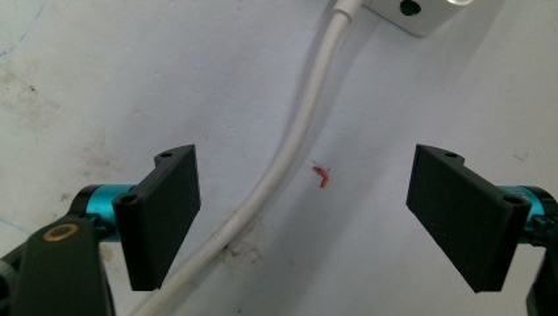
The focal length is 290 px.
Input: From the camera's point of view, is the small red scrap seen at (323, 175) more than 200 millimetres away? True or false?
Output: false
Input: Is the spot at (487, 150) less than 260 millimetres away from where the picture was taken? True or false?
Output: true
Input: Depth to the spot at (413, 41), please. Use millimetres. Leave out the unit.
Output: 140
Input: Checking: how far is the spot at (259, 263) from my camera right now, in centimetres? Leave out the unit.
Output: 13.7
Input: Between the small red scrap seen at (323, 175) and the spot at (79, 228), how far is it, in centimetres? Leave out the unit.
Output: 10.0
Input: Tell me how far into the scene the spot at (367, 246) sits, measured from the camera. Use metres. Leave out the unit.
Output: 0.140
